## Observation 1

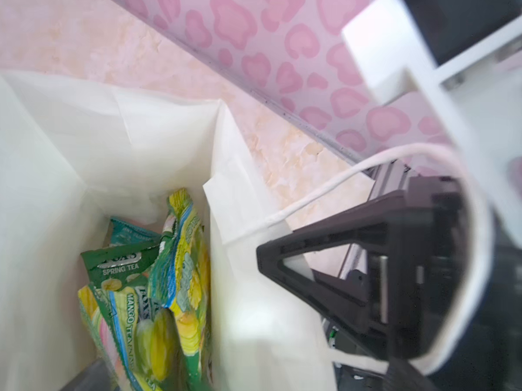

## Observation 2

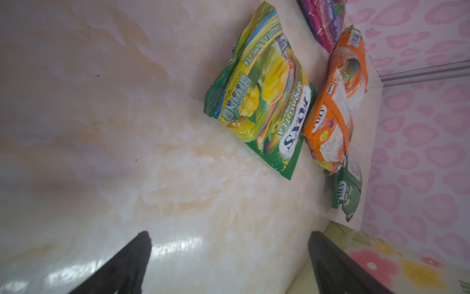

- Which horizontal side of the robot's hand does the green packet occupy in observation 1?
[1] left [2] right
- [1] left
